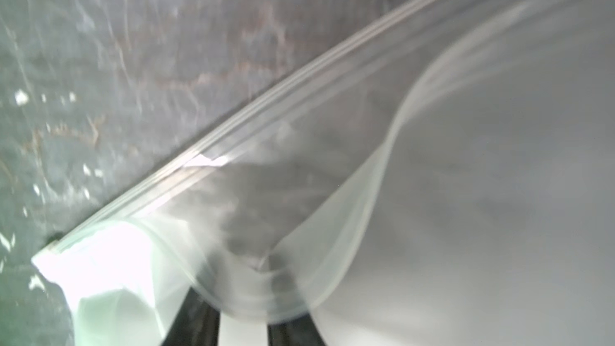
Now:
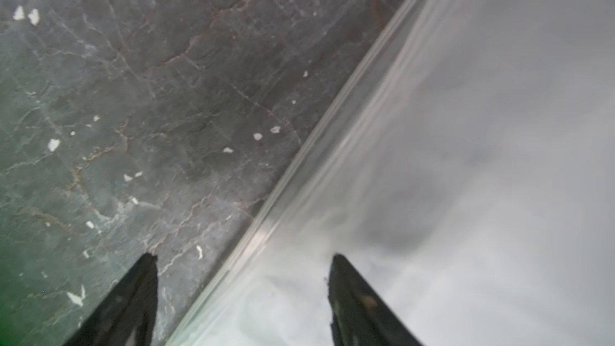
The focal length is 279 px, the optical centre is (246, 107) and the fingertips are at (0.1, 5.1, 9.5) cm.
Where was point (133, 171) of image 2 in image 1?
[94, 166]
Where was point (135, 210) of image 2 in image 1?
[84, 202]
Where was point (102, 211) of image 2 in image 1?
[52, 185]
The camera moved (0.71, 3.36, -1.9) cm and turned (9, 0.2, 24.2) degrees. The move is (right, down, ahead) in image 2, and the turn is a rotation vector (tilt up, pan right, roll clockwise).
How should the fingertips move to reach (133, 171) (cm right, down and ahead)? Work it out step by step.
Same point in image 1: (94, 166)
Lens distortion: small
Without the rotation = (94, 166) rotated by (-9, -0.2, -24.2) degrees = (132, 275)
Disparity in y = 275 − 171 = 104 px
Pixels from centre = 275 − 107 = 168 px
Depth = (focal length × move down − pixels from centre × move ahead) ÷ disparity = (279 × 3.36 − 168 × (-1.9)) ÷ 104 = (937.44 − (-319.2)) ÷ 104 = 1256.64 ÷ 104 = 12.1 cm
Right of the camera ≈ -4.9 cm
Down from the camera ≈ 2.6 cm
Offset = (right, down, depth) − fingertips = (-4.9, 2.6, 12.1) − (0.1, 5.1, 9.5) = (-5.0, -2.5, 2.6) cm
Between the fingers? no
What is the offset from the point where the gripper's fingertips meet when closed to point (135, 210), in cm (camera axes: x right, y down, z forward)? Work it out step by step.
Same point in image 1: (84, 202)
Lens distortion: small
Without the rotation = (84, 202) rotated by (-9, -0.2, -24.2) degrees = (136, 319)
Disparity in y = 319 − 210 = 109 px
Pixels from centre = 319 − 107 = 212 px
Depth = (focal length × move down − pixels from centre × move ahead) ÷ disparity = (279 × 3.36 − 212 × (-1.9)) ÷ 109 = (937.44 − (-402.8)) ÷ 109 = 1340.24 ÷ 109 = 12.3 cm
Right of the camera ≈ -4.9 cm
Down from the camera ≈ 4.2 cm
Offset = (right, down, depth) − fingertips = (-4.9, 4.2, 12.3) − (0.1, 5.1, 9.5) = (-5.0, -0.9, 2.8) cm
Between the fingers? no
